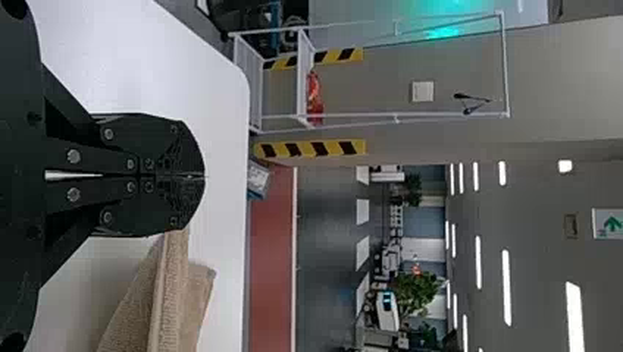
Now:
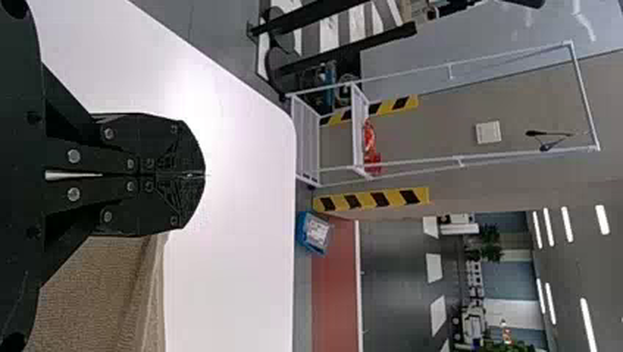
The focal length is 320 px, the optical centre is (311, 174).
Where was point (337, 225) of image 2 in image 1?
[277, 171]
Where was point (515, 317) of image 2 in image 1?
[424, 252]
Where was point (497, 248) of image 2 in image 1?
[417, 195]
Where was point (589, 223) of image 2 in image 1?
[493, 176]
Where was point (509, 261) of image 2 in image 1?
[425, 206]
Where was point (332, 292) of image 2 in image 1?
[270, 234]
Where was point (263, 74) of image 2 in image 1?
[204, 7]
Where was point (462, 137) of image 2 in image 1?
[399, 94]
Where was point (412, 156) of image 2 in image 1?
[352, 108]
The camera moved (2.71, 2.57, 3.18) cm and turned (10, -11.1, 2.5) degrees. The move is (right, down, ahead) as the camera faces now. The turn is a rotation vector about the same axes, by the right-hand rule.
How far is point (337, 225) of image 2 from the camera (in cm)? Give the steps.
Same point in image 1: (277, 171)
Lens distortion: small
Corrected for the turn = (277, 171) rotated by (-10, 11.1, -2.5) degrees = (340, 228)
Shift in x = 340 - 337 = 3 px, too small to triangulate
Depth ≈ 270.3 cm
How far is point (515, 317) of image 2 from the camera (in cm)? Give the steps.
Same point in image 1: (424, 252)
Lens distortion: small
Corrected for the turn = (424, 252) rotated by (-10, 11.1, -2.5) degrees = (516, 319)
Shift in y = 319 - 317 = 2 px, too small to triangulate
Depth ≈ 1280.5 cm
